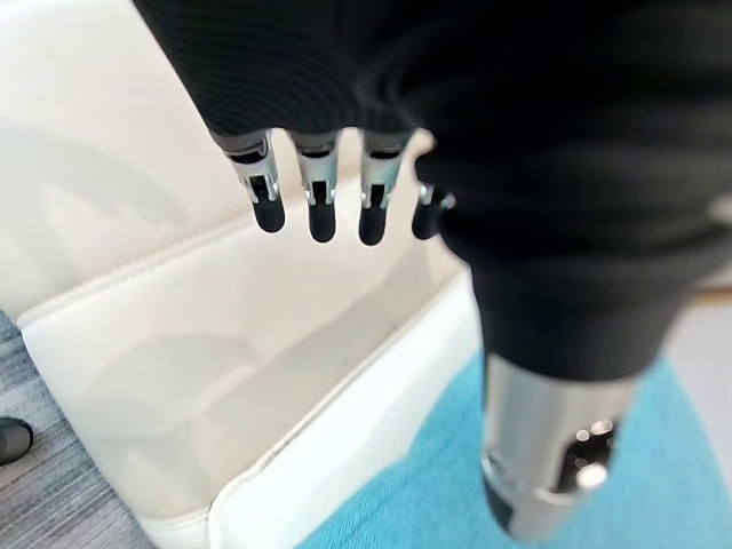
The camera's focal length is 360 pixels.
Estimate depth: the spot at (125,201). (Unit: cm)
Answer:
about 22.5 cm
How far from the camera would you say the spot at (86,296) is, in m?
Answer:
about 0.222 m
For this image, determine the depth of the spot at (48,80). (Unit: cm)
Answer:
about 19.8 cm
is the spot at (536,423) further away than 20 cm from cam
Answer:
no
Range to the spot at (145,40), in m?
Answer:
about 0.228 m
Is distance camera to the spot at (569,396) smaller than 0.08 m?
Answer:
yes
